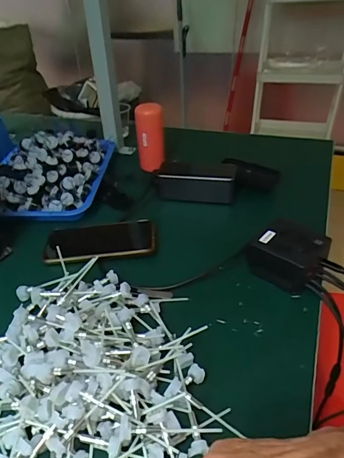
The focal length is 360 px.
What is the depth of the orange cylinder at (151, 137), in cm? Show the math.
Edges: (148, 102), (151, 172)
Real span: about 12.9 cm
Span in pixels = sqrt((151 - 148)^2 + (172 - 102)^2) = 70 px
Depth = focal length * real span / span in pixels = 360 * 12.9 / 70 = 66.3 cm
